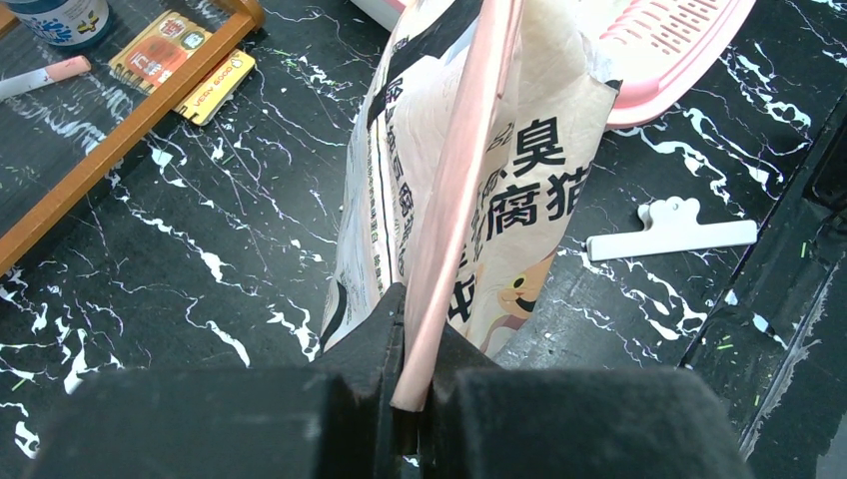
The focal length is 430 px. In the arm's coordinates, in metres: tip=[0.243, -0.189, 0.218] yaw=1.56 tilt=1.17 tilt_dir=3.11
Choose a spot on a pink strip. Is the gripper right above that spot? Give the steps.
Pink strip: pixel (463, 179)
Spot straight below the gripper: (408, 295)
Offset right in the image ≈ 0.009 m
Offset up in the image ≈ 0.013 m
Image right, in the arm's axes = (cos(yaw), sin(yaw)) = (cos(1.56), sin(1.56)) = (0.011, 1.000)
Image up, in the arm's axes = (-sin(yaw), cos(yaw)) = (-1.000, 0.011)
Move = offset right * image right + offset up * image up = 0.009 * (0.011, 1.000) + 0.013 * (-1.000, 0.011) = (-0.013, 0.009) m
New position = tip + move = (0.243, -0.189) + (-0.013, 0.009) = (0.230, -0.180) m
Length of the move = sqrt((-0.013)^2 + 0.009^2) = 0.016 m
Lined up (within 0.02 m)? 0.016 < 0.02, so yes
